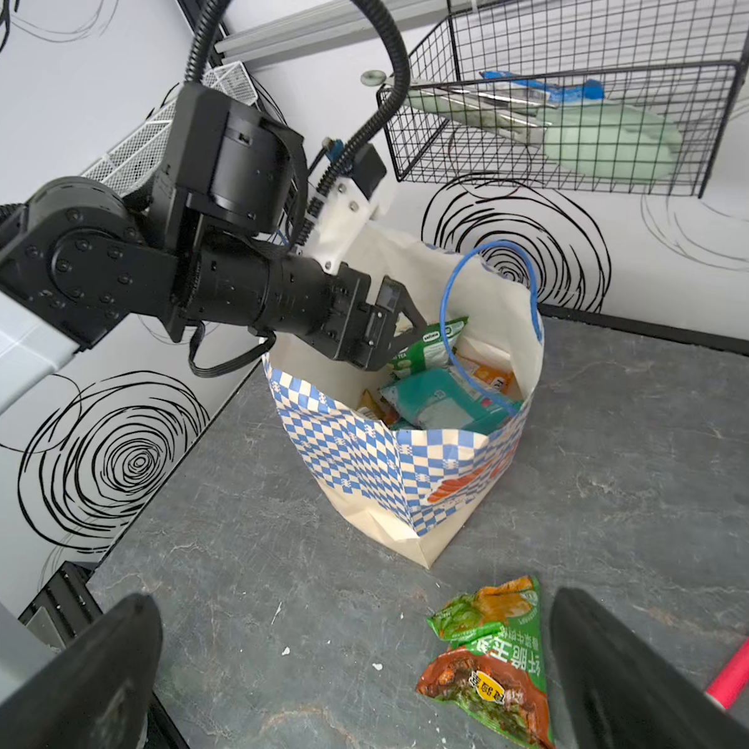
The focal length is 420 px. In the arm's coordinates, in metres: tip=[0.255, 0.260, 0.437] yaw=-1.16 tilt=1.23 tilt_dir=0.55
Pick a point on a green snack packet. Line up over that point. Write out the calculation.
Green snack packet: at (489, 675)
Where the gripper would land: (509, 738)
Offset right in the image: about -0.004 m
Offset up in the image: about 0.039 m
Image right, in the arm's axes = (cos(yaw), sin(yaw)) = (cos(-1.16), sin(-1.16)) = (0.399, -0.917)
Image up, in the arm's axes = (-sin(yaw), cos(yaw)) = (0.917, 0.399)
Move = offset right * image right + offset up * image up = -0.004 * (0.399, -0.917) + 0.039 * (0.917, 0.399) = (0.034, 0.019) m
Target = tip + move = (0.255, 0.260) + (0.034, 0.019) = (0.289, 0.279) m
Distance to move = sqrt(0.034^2 + 0.019^2) = 0.039 m
Lined up before the move (within 0.02 m)? 0.039 >= 0.02, so no
